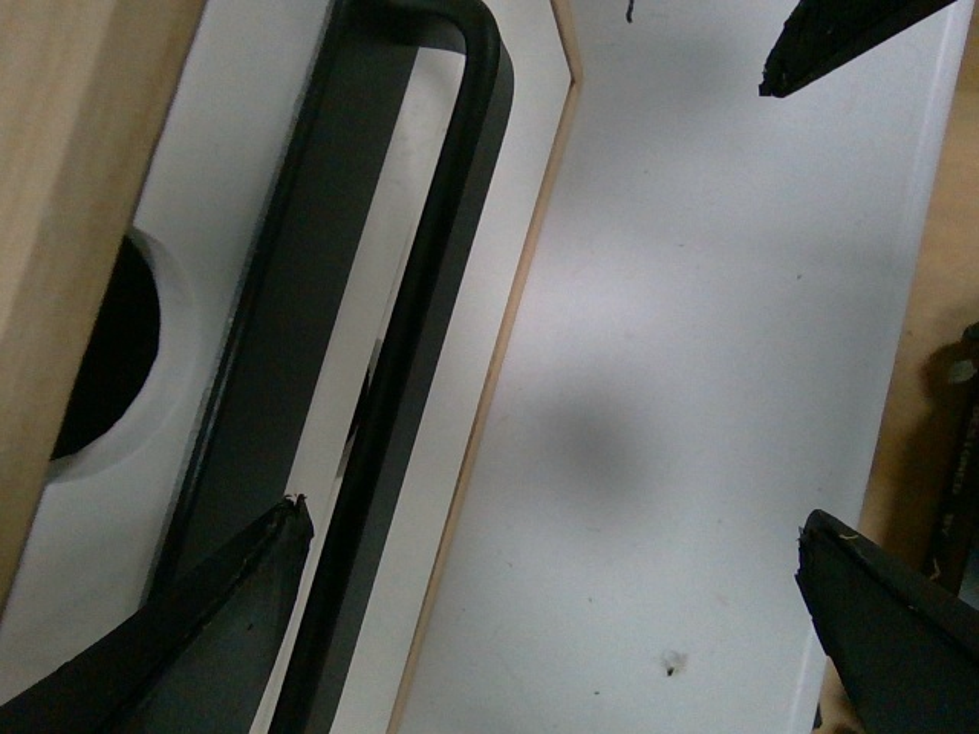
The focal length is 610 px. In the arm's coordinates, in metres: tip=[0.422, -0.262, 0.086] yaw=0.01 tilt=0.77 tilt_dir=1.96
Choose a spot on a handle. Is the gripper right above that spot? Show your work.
Handle: pixel (415, 306)
Where the gripper would land: (634, 495)
Gap right in the image ≈ -0.025 m
Gap up in the image ≈ 0.035 m
Image right, in the arm's axes = (cos(yaw), sin(yaw)) = (cos(0.01), sin(0.01)) = (1.000, 0.010)
Image up, in the arm's axes = (-sin(yaw), cos(yaw)) = (-0.010, 1.000)
Move = gap right · image right + gap up · image up = -0.025 · (1.000, 0.010) + 0.035 · (-0.010, 1.000) = (-0.025, 0.035) m
New position = tip + move = (0.422, -0.262) + (-0.025, 0.035) = (0.397, -0.227) m
Length of the move = √((-0.025)² + 0.035²) = 0.043 m
Lined up (within 0.02 m)? 0.043 ≥ 0.02, so no
